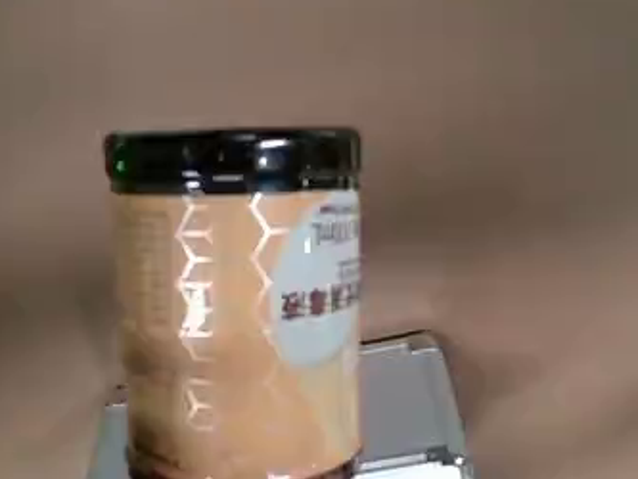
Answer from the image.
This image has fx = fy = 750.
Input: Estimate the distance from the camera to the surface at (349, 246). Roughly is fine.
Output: 5 inches
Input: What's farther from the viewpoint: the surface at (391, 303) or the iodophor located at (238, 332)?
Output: The surface at (391, 303)
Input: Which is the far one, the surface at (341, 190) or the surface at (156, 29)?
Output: The surface at (156, 29)
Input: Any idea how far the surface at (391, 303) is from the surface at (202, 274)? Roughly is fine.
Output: 16 inches
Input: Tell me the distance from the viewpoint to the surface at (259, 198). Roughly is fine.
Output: 4 inches
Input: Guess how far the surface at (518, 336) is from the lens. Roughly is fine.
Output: 21 inches
